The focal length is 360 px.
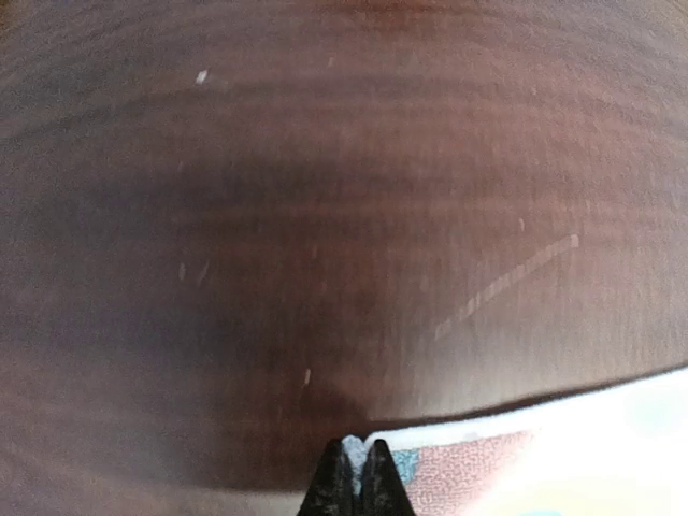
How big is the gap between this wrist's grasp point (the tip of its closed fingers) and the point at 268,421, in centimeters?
2.7

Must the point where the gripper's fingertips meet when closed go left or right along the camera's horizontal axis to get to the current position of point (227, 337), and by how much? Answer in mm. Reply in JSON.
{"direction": "left", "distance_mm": 35}

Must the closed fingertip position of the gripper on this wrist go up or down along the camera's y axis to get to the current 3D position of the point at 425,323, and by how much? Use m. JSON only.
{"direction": "up", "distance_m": 0.038}

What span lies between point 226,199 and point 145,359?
0.053 metres

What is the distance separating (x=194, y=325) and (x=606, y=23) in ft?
0.600

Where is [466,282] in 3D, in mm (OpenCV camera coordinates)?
(31, 4, 97)

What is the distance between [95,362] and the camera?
0.091 m

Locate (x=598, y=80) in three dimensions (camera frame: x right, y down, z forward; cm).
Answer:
(8.7, -6.7, 9.7)

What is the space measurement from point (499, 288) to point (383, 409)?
48mm

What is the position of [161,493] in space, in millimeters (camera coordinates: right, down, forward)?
(-65, 77, 95)

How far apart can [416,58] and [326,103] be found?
1.20 inches

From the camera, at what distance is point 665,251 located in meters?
0.103

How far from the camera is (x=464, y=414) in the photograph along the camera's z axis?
0.100 metres

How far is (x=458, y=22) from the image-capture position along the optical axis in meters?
0.092

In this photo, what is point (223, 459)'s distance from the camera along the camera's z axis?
9.6cm

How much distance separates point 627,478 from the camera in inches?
4.03

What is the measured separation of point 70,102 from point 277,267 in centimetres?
9.1

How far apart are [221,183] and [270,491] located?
9.4cm

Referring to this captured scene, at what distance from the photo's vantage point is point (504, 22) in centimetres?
9.3

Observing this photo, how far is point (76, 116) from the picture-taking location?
0.281ft

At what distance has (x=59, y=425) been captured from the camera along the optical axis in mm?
91

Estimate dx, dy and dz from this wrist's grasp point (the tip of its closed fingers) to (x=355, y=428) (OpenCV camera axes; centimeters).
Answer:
(0.0, -0.7, 0.5)
